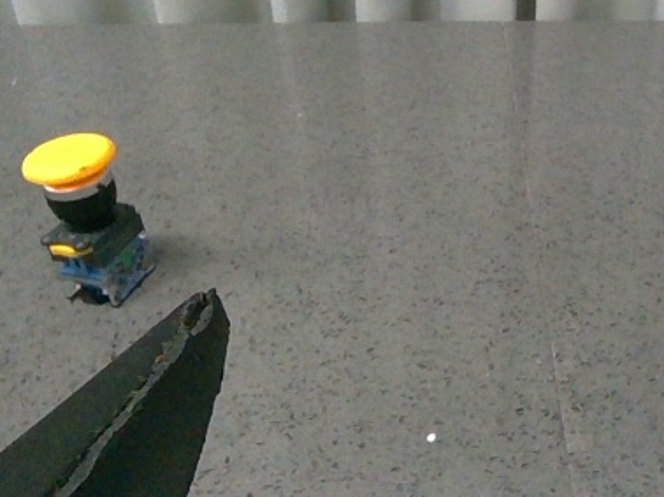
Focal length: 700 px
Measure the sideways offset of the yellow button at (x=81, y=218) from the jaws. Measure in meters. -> Best guess: 0.166 metres left.
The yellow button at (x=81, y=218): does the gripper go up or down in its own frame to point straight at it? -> Move down.
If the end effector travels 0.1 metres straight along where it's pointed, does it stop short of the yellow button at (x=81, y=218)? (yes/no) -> yes
